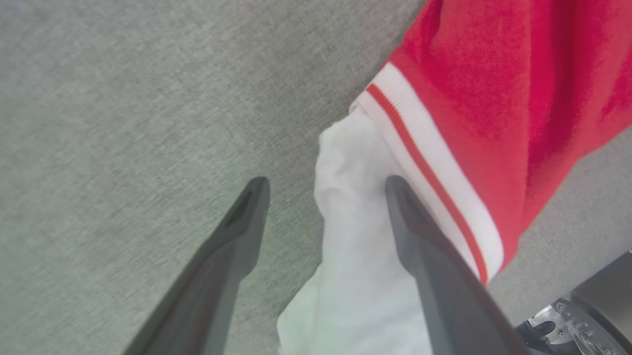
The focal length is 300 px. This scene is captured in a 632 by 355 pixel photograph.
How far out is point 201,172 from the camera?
0.426 feet

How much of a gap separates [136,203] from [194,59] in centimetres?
6.7

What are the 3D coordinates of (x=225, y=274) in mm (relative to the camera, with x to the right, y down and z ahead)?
(-22, 23, 74)

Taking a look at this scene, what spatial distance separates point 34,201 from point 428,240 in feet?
0.544

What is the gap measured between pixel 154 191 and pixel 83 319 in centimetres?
8.2

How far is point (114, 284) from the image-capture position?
14.6 centimetres

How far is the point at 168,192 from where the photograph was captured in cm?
13.3

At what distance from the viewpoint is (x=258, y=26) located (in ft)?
0.374

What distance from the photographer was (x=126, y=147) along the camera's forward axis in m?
0.128

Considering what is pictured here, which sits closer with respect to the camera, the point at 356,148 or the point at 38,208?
the point at 356,148

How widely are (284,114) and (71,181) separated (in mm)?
97

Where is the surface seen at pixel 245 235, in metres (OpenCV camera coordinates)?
(-0.019, 0.016, 0.085)

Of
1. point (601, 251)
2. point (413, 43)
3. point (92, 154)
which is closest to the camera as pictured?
point (413, 43)

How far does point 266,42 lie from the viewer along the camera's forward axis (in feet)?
0.379

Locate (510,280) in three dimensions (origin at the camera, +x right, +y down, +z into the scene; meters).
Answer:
(0.106, 0.056, 0.154)

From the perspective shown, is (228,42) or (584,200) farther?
(584,200)

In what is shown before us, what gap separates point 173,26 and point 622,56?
186 mm

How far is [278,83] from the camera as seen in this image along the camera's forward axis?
11.9 cm

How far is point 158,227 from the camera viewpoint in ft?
0.451

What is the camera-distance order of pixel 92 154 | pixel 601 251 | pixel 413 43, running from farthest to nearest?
1. pixel 601 251
2. pixel 92 154
3. pixel 413 43

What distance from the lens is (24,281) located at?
0.148 m

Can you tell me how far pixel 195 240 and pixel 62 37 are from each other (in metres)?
0.098

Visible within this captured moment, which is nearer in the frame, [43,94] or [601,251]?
[43,94]
